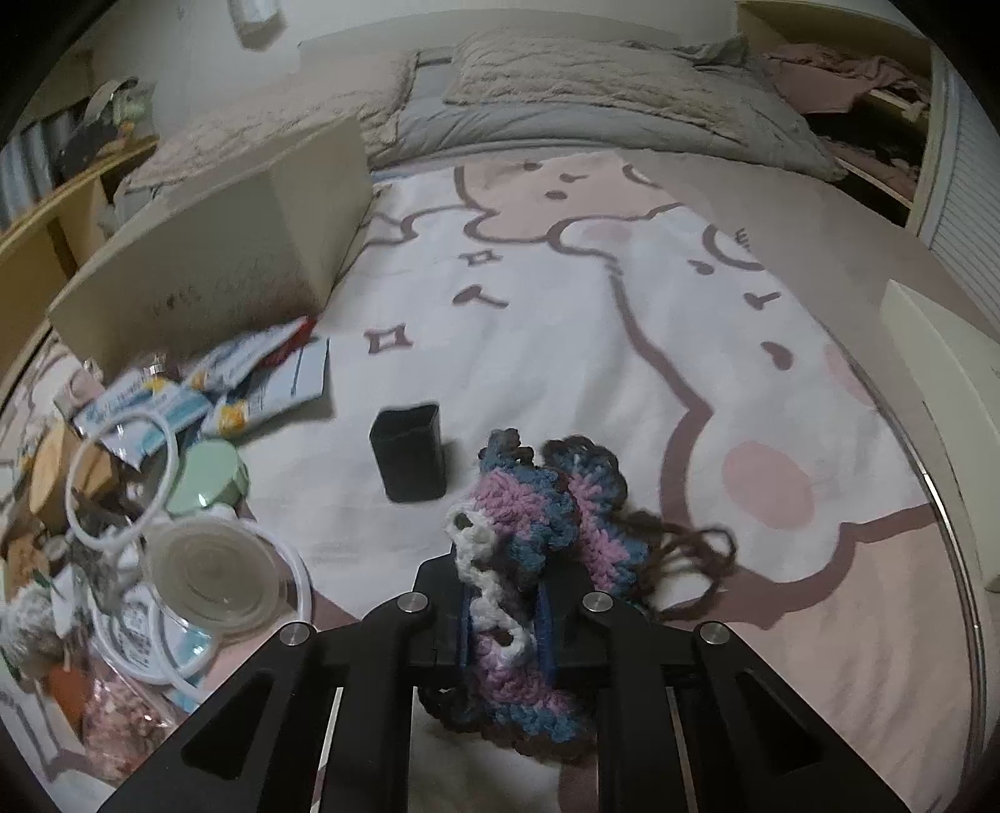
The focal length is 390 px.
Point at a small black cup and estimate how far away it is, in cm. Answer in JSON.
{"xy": [404, 438], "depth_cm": 13.1}
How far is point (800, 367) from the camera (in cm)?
17.0
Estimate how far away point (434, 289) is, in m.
0.241
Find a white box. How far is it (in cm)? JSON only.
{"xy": [244, 246], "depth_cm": 18.6}
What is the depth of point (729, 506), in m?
0.130
